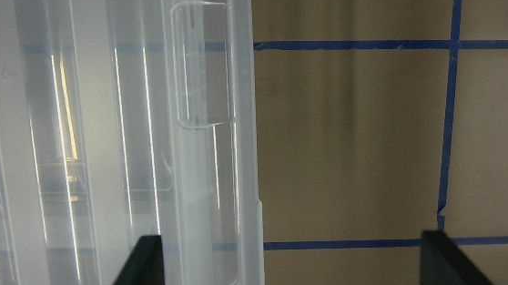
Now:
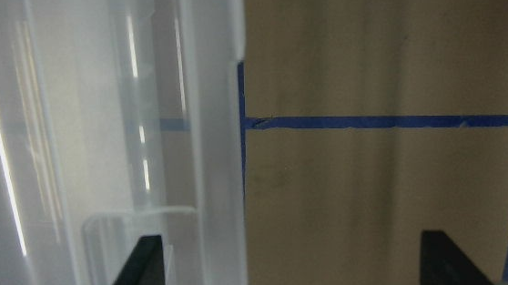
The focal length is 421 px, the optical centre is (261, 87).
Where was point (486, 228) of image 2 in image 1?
[424, 128]
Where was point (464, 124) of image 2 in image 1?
[401, 47]
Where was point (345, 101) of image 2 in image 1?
[316, 29]
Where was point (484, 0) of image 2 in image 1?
out of view
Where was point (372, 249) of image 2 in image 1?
[341, 146]
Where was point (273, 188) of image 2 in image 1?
[267, 95]
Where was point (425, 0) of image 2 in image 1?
out of view
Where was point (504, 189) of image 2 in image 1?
[434, 98]
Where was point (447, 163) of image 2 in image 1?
[391, 76]
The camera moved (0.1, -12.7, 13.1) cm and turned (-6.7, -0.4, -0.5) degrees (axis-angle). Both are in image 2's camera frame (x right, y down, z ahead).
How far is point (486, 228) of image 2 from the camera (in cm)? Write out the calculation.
Same point in image 1: (424, 128)
Lens distortion: small
Corrected for the turn = (424, 128) rotated by (6.7, 0.4, 0.5) degrees = (426, 80)
Parallax in y = 80 - 228 = -148 px
Pixels from centre = 80 - 87 = -7 px
Depth = (focal length × move down - pixels from centre × move ahead) / parallax = (421 × (-12.7) - (-7) × 13.1) / (-148) = (-5346.7 - (-91.7)) / (-148) = -5255 / (-148) = 35.5 cm
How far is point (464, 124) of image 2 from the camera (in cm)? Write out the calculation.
Same point in image 1: (401, 47)
Lens distortion: small
Corrected for the turn = (401, 47) rotated by (6.7, 0.4, 0.5) degrees = (407, -2)
Parallax in y = -2 - 124 = -126 px
Pixels from centre = -2 - 87 = -89 px
Depth = (focal length × move down - pixels from centre × move ahead) / parallax = (421 × (-12.7) - (-89) × 13.1) / (-126) = (-5346.7 - (-1165.9)) / (-126) = -4180.8 / (-126) = 33.2 cm
